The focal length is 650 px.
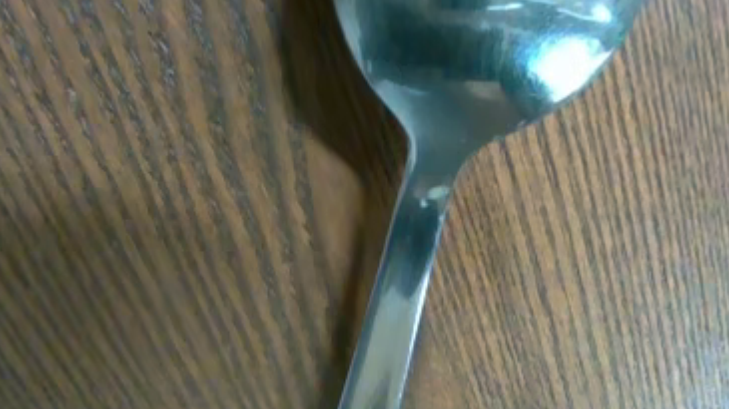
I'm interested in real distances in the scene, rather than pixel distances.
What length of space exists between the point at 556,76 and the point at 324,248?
0.155 ft

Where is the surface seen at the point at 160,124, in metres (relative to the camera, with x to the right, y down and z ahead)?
(-0.031, -0.012, 0.101)

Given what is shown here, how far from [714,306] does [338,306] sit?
0.07 meters

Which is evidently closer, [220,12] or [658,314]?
[220,12]

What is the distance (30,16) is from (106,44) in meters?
0.01

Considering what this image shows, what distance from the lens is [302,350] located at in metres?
0.12

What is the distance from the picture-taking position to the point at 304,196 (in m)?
0.10

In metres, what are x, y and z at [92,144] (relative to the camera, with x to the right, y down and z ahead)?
(-0.042, -0.009, 0.101)

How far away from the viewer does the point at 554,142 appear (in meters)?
0.10

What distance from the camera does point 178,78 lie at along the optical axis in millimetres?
98

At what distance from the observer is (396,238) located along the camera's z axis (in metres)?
0.10

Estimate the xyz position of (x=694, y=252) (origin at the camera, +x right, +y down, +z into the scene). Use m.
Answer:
(0.057, 0.008, 0.111)

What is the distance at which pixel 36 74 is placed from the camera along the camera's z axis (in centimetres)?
9.7

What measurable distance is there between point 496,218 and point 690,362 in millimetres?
49

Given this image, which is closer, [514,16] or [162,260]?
[514,16]

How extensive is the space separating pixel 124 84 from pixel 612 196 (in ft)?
0.26

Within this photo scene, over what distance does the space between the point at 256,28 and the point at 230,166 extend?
22 millimetres

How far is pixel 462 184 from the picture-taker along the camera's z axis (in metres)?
0.10

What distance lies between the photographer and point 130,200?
10.5 centimetres

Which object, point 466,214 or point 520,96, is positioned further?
point 466,214

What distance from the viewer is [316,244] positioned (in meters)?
0.11
